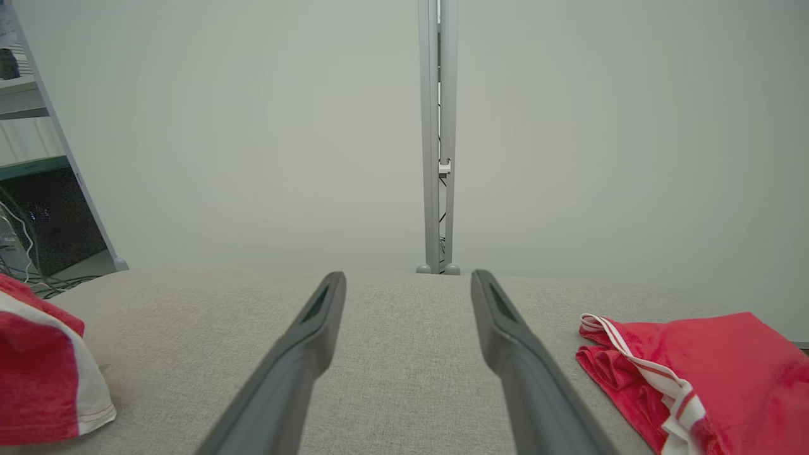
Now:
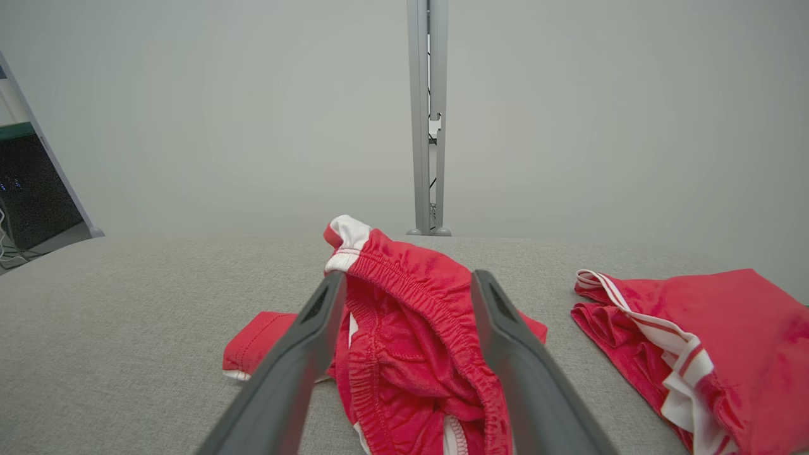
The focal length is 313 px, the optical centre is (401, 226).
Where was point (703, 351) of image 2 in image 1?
[695, 397]
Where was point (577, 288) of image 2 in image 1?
[582, 331]
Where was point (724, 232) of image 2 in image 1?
[732, 270]
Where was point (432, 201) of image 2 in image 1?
[442, 235]
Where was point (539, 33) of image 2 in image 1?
[541, 85]
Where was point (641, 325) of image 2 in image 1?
[641, 369]
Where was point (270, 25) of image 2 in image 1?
[295, 78]
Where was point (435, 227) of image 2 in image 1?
[444, 261]
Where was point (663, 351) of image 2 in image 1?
[663, 395]
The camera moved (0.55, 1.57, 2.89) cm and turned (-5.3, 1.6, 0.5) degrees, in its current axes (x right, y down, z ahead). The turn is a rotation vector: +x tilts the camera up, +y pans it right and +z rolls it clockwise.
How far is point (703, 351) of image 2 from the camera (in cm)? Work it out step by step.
In image 1: (695, 397)
Lens distortion: too large to triangulate
Depth ≈ 18.2 cm
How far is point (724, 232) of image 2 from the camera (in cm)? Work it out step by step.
In image 1: (732, 270)
Lens distortion: too large to triangulate
Depth ≈ 67.7 cm
